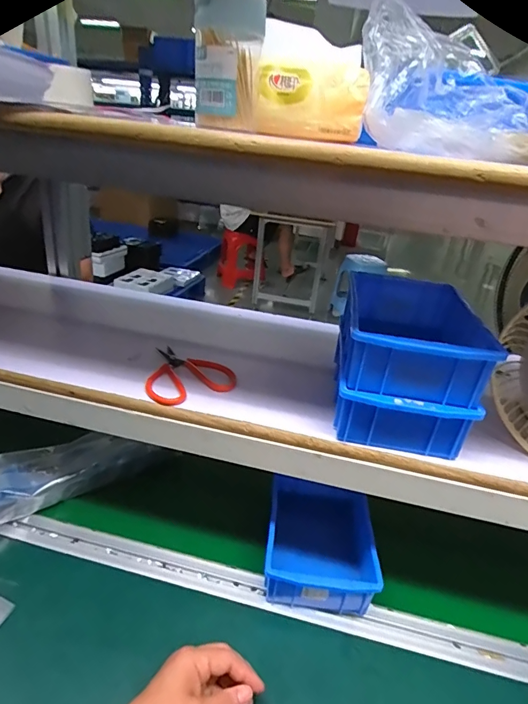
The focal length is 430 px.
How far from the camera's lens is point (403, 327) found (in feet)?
1.792

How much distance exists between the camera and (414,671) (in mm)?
455

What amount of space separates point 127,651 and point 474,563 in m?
0.600

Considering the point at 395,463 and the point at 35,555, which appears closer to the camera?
the point at 395,463

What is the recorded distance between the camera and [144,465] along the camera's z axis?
655mm

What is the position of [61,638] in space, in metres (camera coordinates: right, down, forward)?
(-0.215, 0.303, 0.451)

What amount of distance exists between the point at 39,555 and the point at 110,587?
10.9cm

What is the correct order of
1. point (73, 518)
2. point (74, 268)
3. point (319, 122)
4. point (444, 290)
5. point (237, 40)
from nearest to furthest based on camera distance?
point (237, 40)
point (319, 122)
point (444, 290)
point (73, 518)
point (74, 268)

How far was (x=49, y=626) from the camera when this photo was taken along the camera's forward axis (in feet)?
1.508

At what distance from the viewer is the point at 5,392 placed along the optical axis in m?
0.485

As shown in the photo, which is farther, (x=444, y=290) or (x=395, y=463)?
(x=444, y=290)

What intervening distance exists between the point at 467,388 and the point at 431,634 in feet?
1.050

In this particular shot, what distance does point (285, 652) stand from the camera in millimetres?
461

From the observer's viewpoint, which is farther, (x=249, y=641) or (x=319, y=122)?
(x=249, y=641)

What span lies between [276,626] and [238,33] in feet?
1.850

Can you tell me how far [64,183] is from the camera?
27.41 inches

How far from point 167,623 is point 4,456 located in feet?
1.066

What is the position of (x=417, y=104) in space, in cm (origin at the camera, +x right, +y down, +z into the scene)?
(12.5, -20.2, 34.7)

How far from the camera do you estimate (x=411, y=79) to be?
331 millimetres

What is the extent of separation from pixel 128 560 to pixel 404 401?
1.341ft

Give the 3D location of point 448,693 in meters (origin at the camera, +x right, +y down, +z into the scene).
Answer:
(0.189, 0.352, 0.438)

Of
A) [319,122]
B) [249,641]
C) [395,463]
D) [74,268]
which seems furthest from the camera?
[74,268]

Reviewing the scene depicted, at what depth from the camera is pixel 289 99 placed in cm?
34.3
